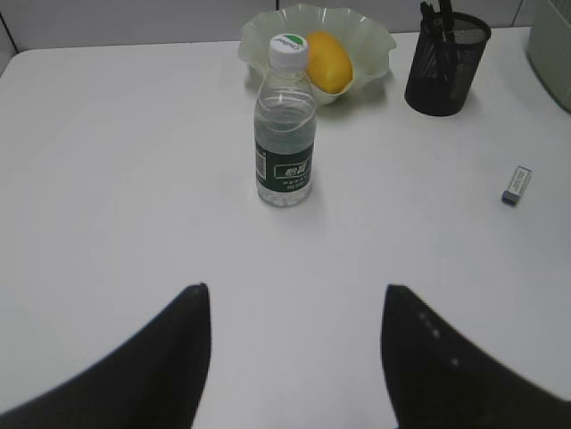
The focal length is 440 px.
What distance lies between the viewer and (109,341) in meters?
0.36

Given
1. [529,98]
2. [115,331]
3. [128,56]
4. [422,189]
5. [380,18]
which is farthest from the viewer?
[380,18]

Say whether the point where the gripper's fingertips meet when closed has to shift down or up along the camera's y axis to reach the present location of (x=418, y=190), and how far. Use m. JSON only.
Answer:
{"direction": "up", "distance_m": 0.043}

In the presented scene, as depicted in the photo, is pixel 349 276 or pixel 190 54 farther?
pixel 190 54

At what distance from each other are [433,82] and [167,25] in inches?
15.39

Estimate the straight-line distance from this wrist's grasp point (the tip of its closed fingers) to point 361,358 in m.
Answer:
0.26

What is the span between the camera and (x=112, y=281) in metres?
0.40

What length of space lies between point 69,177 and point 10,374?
213 millimetres

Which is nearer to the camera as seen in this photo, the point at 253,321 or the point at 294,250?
the point at 253,321

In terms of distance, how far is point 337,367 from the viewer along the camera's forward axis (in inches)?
13.78

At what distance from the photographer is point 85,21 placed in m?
0.63

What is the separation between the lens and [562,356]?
0.36 m

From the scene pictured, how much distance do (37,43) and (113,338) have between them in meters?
0.49

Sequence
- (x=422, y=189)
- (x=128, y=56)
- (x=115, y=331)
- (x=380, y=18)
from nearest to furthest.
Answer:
(x=115, y=331) < (x=422, y=189) < (x=128, y=56) < (x=380, y=18)

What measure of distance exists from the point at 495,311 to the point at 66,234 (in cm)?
40.4

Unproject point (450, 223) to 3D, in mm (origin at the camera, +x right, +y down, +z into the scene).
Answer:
(168, 26, 451)

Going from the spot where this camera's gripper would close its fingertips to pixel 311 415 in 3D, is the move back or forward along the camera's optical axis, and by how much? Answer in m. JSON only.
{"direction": "forward", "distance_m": 0.207}

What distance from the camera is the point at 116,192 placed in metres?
0.47

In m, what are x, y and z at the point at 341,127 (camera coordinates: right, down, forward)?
(0.070, -0.089, 0.552)

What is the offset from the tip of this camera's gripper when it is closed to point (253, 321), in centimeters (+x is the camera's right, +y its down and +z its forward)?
(-3.0, 7.0, 25.5)

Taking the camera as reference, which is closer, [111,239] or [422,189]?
[111,239]

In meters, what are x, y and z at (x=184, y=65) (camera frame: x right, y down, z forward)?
(-0.146, -0.191, 0.635)

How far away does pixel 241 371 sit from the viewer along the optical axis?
347 mm

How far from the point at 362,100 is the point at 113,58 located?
364mm

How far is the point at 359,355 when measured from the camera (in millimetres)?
358

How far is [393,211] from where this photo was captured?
46.1 centimetres

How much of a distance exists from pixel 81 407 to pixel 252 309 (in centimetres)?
32.3
